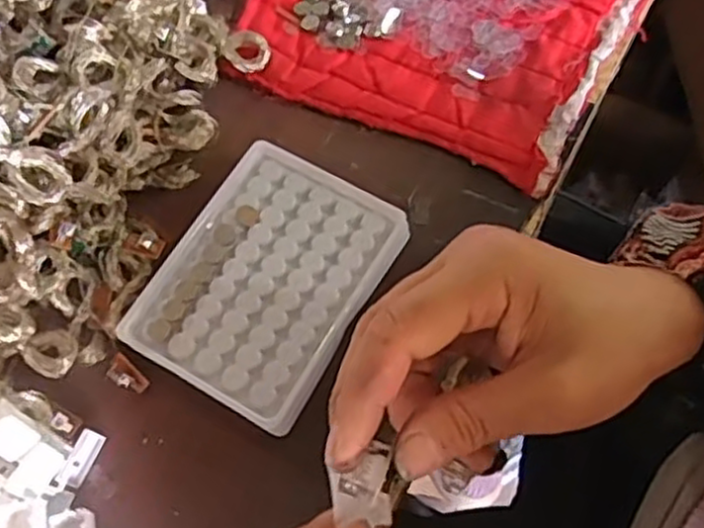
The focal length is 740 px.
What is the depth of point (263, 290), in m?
0.372
